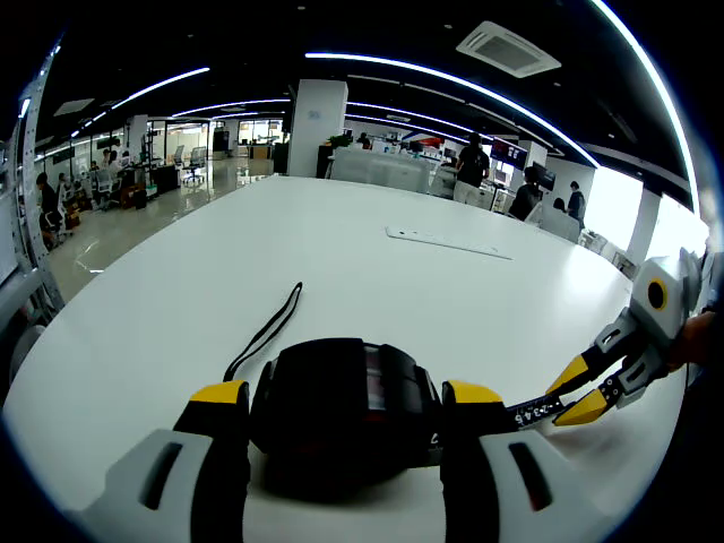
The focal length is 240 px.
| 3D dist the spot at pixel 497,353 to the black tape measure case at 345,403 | 20.4 centimeters |
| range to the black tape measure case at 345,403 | 7.2 centimeters |
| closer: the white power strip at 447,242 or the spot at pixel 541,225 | the white power strip at 447,242 |
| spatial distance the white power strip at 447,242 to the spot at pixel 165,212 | 358.2 centimeters |
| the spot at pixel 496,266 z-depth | 40.3 centimeters |
